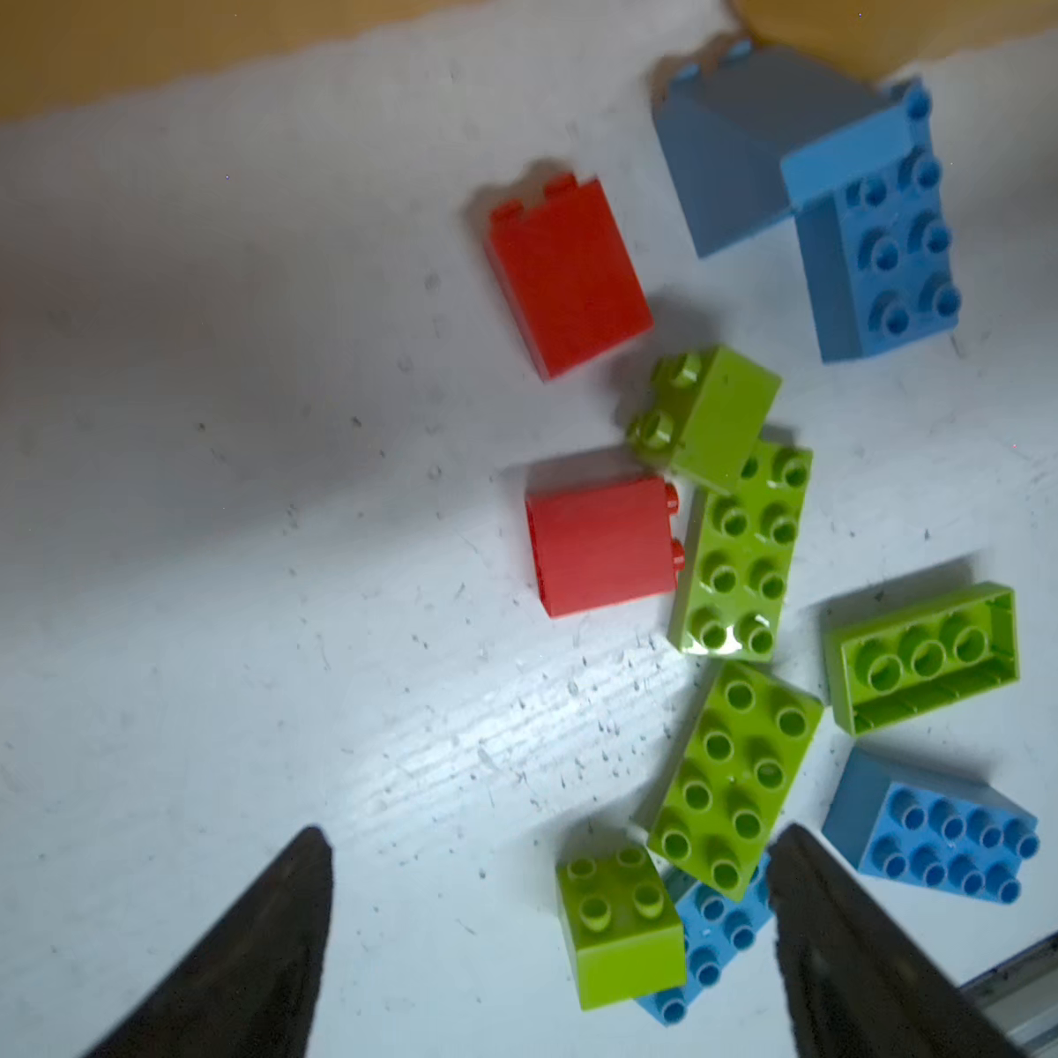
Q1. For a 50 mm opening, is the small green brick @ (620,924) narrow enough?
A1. Yes.

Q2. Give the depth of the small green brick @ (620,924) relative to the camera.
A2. ~171 mm.

